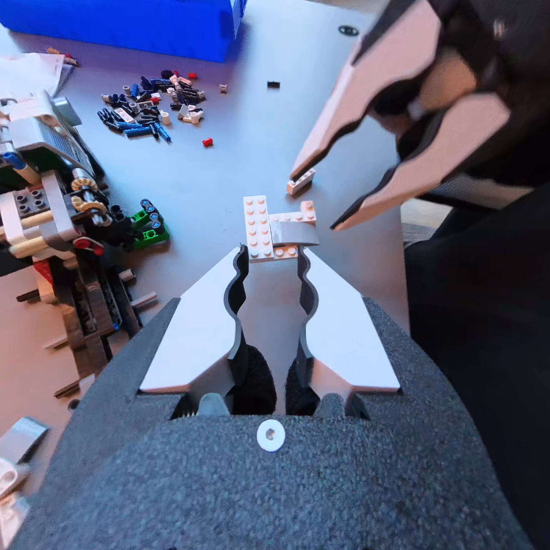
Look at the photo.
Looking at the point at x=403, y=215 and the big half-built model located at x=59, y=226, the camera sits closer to the big half-built model located at x=59, y=226.
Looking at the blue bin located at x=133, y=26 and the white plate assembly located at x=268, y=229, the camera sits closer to the white plate assembly.
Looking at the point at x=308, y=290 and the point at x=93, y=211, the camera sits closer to the point at x=308, y=290.
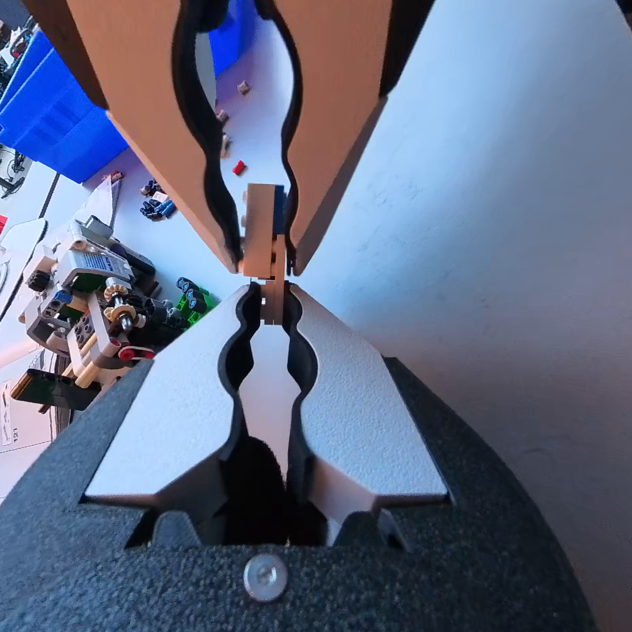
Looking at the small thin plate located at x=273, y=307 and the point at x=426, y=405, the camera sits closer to the point at x=426, y=405.
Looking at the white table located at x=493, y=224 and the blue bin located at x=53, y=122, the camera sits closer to the white table.
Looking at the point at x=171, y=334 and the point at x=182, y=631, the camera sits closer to the point at x=182, y=631.
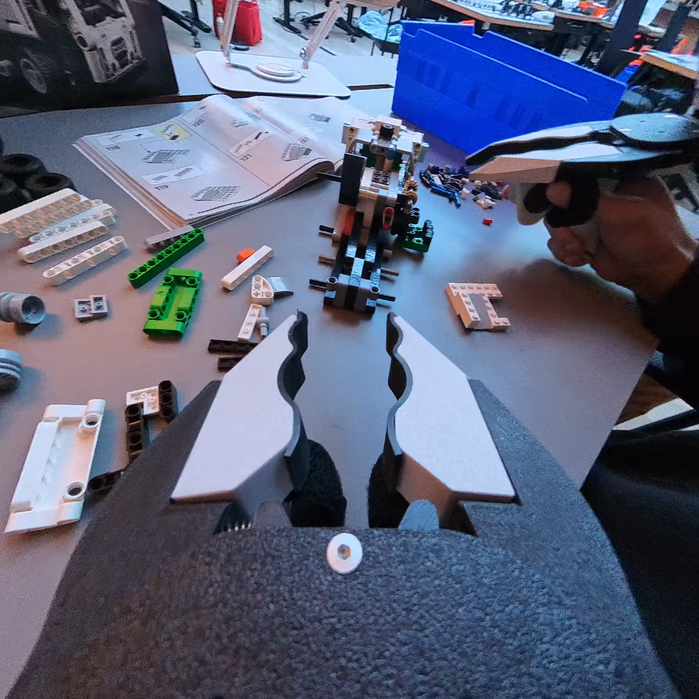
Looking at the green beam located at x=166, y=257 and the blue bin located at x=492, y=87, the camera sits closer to the green beam.
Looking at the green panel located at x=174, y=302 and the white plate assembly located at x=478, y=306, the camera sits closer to the green panel.
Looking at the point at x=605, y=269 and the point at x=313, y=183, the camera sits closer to the point at x=605, y=269.
